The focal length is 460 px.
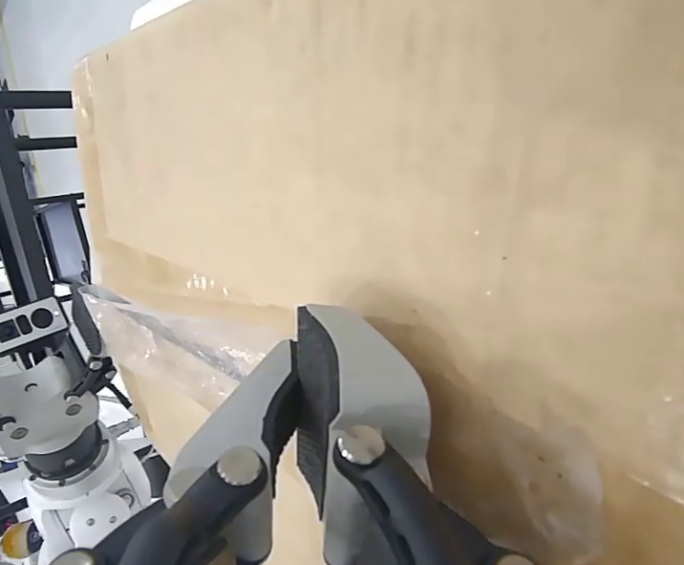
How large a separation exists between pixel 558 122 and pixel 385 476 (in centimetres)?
7.2

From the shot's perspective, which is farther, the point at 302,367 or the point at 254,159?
the point at 254,159

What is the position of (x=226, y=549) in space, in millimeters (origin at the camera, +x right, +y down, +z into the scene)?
(-20, 46, 74)

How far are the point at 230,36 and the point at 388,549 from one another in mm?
154

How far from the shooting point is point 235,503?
0.074 meters

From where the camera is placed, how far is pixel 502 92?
0.096 m

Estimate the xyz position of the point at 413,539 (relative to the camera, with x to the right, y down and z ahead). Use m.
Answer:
(0.010, 0.040, 0.068)

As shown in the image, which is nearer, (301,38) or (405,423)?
(405,423)

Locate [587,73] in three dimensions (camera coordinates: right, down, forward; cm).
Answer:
(4.3, -3.6, 8.5)

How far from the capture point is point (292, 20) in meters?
0.132

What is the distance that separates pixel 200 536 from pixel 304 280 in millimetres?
93

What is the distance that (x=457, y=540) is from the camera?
0.070 meters

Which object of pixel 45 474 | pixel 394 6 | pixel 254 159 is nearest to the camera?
pixel 394 6

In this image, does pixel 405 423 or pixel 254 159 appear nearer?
pixel 405 423

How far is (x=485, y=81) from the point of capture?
9.8 cm

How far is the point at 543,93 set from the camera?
9.0cm

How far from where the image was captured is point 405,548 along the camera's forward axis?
68mm

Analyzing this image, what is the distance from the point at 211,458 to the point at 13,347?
36.6 cm

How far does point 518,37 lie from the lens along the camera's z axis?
9.2cm

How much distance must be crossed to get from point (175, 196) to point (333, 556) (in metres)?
0.167

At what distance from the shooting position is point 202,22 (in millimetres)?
162

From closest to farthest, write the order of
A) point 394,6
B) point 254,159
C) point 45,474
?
point 394,6
point 254,159
point 45,474

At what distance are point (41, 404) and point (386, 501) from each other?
334 millimetres
